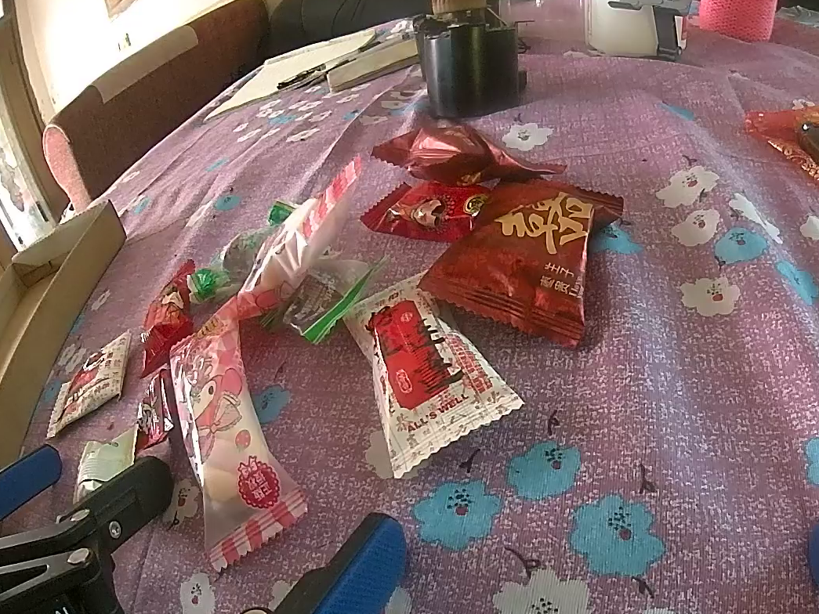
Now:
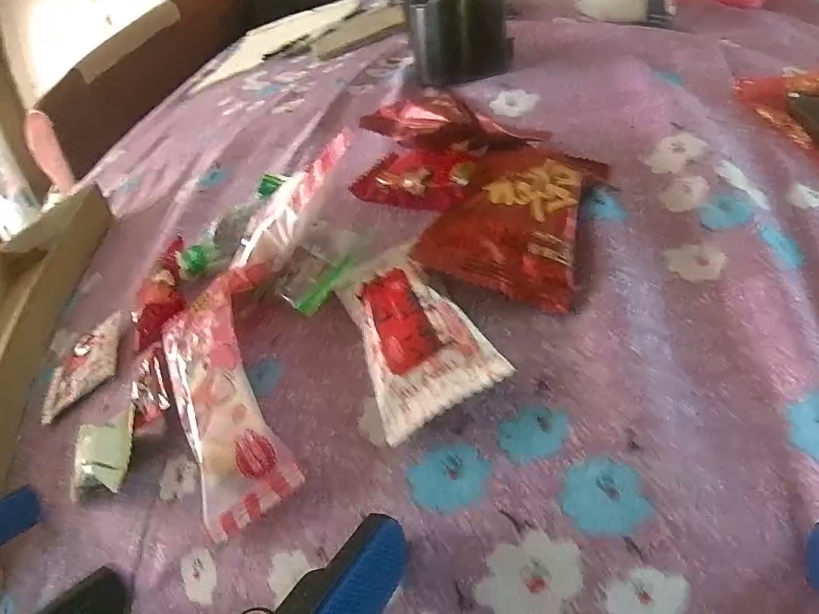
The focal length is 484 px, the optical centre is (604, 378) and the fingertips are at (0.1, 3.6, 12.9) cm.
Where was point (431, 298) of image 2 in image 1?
[441, 331]
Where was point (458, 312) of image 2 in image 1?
[468, 345]
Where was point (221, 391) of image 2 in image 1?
[225, 416]
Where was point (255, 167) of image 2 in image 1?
[267, 194]
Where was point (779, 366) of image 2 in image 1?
[796, 401]
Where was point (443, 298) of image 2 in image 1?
[454, 331]
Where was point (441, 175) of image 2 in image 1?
[453, 206]
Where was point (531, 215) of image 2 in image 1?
[543, 248]
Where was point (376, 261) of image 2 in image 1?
[386, 291]
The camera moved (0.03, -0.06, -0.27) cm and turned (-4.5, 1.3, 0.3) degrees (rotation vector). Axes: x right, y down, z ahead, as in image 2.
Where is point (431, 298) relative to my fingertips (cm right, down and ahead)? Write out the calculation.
Same point in image 1: (441, 331)
Lens distortion: small
Without the rotation = (441, 331) rotated by (4.5, -1.3, -0.3) degrees = (426, 293)
Shift in x = 426 - 431 = -5 px, too small to triangulate
Depth: about 13.6 cm
Right of the camera: about -5.2 cm
Down from the camera: about -2.4 cm
From the fingertips = (right, down, depth) - fingertips = (-5.2, -2.4, 13.6) - (0.1, 3.6, 12.9) = (-5.3, -6.0, 0.7) cm
Between the fingers? no
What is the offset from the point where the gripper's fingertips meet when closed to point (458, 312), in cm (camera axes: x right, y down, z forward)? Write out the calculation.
Same point in image 1: (468, 345)
Lens distortion: small
Without the rotation = (468, 345) rotated by (4.5, -1.3, -0.3) degrees = (455, 307)
Shift in y = 307 - 312 = -5 px, too small to triangulate
Depth: about 13.7 cm
Right of the camera: about -4.3 cm
Down from the camera: about -1.9 cm
From the fingertips = (right, down, depth) - fingertips = (-4.3, -1.9, 13.7) - (0.1, 3.6, 12.9) = (-4.4, -5.5, 0.8) cm
Between the fingers? no
